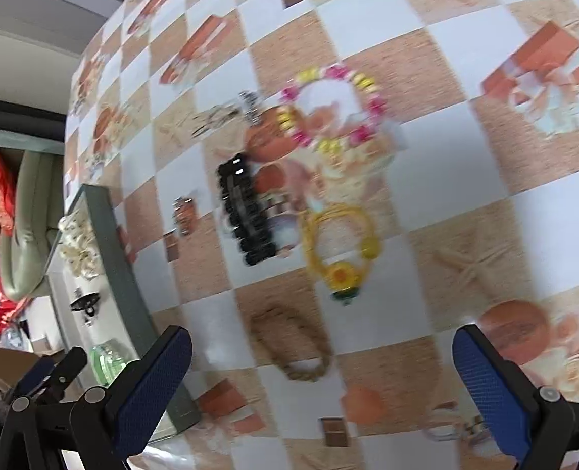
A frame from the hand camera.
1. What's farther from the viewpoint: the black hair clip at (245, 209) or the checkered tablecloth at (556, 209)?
the black hair clip
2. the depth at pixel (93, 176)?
36.4cm
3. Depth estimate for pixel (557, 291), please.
12.6cm
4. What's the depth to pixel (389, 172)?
17.8cm
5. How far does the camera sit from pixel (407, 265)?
17.2cm
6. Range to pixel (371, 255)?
18.1cm
